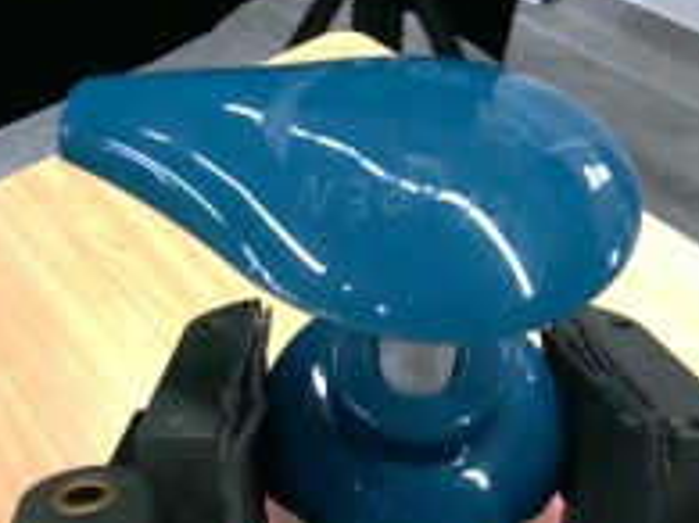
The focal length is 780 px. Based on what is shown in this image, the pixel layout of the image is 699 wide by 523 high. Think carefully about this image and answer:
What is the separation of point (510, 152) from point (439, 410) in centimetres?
2.7

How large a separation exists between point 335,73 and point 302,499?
43 millimetres

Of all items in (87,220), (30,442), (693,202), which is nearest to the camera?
(30,442)

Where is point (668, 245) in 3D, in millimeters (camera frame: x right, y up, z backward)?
(190, 9, -467)

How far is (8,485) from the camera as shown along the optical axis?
35.8 cm

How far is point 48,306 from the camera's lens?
435mm

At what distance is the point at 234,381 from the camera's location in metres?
0.080

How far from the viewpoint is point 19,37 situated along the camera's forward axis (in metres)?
1.343

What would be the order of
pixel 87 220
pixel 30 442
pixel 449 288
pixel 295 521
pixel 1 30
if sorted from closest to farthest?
1. pixel 449 288
2. pixel 295 521
3. pixel 30 442
4. pixel 87 220
5. pixel 1 30

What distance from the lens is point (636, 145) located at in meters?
1.515

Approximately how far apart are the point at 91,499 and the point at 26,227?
1.482 ft

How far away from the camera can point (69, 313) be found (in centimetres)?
43.1

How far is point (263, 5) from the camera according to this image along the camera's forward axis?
5.929 feet

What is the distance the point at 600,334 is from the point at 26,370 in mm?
374

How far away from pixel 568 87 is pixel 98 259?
138.2 cm

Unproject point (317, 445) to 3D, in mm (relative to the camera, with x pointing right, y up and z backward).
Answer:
(-3, -19, -79)

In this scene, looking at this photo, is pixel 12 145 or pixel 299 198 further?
pixel 12 145

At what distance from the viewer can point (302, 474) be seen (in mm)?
79

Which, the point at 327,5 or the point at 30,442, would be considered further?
the point at 327,5

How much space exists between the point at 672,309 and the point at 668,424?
0.392 metres

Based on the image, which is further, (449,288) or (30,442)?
(30,442)

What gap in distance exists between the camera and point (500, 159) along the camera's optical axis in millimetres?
58

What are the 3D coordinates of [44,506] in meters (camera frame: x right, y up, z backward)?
(-0.025, -0.021, -0.063)
